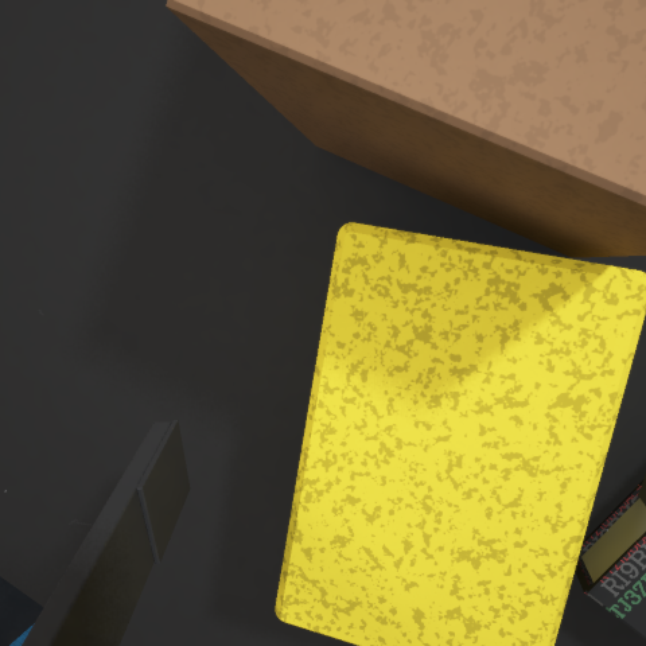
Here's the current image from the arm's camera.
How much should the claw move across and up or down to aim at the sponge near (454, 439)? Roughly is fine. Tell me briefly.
Just 6 mm right and 12 mm up.
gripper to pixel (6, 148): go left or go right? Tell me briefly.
Hmm, left.
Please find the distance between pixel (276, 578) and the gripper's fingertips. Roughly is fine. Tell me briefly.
My estimate: 78 mm.
